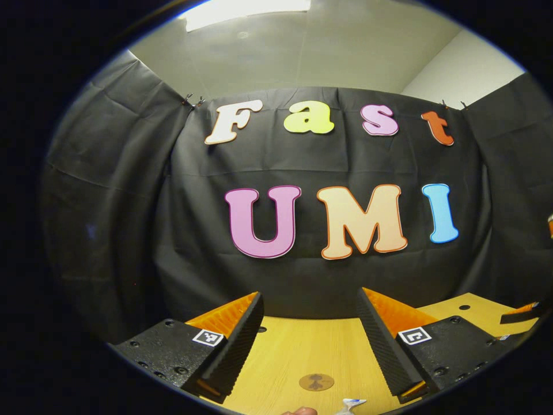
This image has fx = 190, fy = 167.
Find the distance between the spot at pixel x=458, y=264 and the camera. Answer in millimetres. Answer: 451 mm
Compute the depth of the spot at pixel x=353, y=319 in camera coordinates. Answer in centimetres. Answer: 56.2 cm
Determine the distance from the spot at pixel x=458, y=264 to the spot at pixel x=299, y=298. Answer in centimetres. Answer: 70.9 cm
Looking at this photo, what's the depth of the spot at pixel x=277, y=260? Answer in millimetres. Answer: 665 mm
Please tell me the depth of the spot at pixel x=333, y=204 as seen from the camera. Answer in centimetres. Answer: 64.7 cm
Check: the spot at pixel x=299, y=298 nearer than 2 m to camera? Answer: yes
